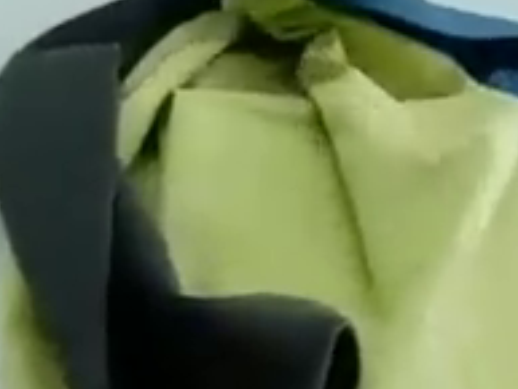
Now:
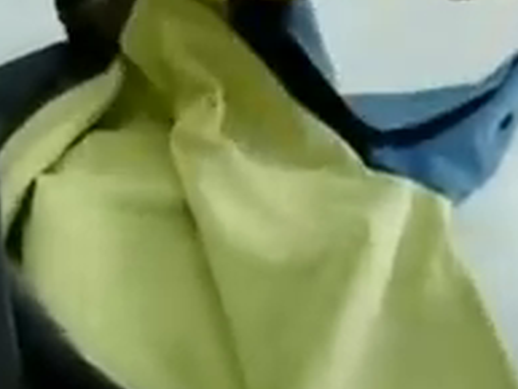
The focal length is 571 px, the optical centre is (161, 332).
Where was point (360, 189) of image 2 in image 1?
[480, 109]
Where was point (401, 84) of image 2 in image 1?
[508, 11]
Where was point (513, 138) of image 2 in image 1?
out of view
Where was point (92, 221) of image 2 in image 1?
[231, 130]
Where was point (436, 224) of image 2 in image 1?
out of view
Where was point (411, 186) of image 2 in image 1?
out of view
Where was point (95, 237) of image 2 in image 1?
[225, 143]
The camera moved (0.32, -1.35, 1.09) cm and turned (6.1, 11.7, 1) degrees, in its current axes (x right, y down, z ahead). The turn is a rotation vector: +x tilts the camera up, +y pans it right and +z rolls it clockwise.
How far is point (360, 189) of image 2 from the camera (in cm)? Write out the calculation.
Match in image 1: (480, 109)
Lens distortion: too large to triangulate
Depth by eye ~ 20.9 cm
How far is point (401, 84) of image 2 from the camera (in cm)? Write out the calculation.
Match in image 1: (508, 11)
Lens distortion: too large to triangulate
Depth by eye ~ 32.6 cm
